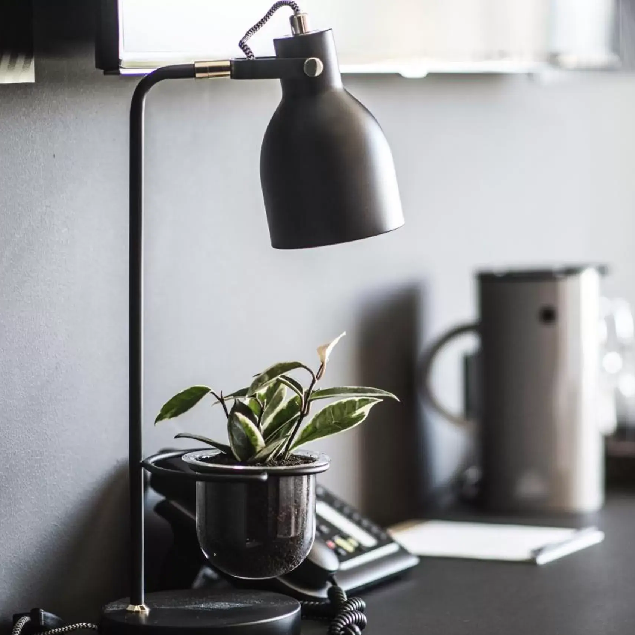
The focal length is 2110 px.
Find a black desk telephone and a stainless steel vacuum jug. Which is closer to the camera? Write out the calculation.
Black desk telephone: pixel (310, 577), depth ≈ 167.3 cm
Stainless steel vacuum jug: pixel (535, 388), depth ≈ 208.7 cm
Compare the depths: 167.3 < 208.7
Closer: black desk telephone
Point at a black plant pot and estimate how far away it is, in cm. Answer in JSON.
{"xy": [255, 514], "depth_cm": 152.1}
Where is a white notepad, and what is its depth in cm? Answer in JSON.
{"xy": [491, 539], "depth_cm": 194.5}
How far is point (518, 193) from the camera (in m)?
2.334
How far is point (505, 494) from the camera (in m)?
2.119
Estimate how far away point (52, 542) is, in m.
1.655
